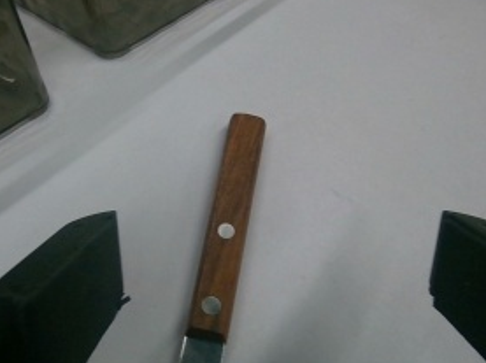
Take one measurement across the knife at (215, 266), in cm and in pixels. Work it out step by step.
Real size ≈ 1.3 cm
Edges: (201, 263), (239, 271)
Apparent size = √((239 - 201)² + (271 - 263)²) = 39 px
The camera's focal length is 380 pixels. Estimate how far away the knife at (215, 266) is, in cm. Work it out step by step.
Depth = focal length · real size / apparent size = 380 · 1.3 / 39 = 12.7 cm
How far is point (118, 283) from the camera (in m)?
0.093
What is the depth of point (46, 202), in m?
0.147
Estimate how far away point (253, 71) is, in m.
0.203
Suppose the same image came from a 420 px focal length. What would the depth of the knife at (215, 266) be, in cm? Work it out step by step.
Depth = focal length · real size / apparent size = 420 · 1.3 / 39 = 14.0 cm
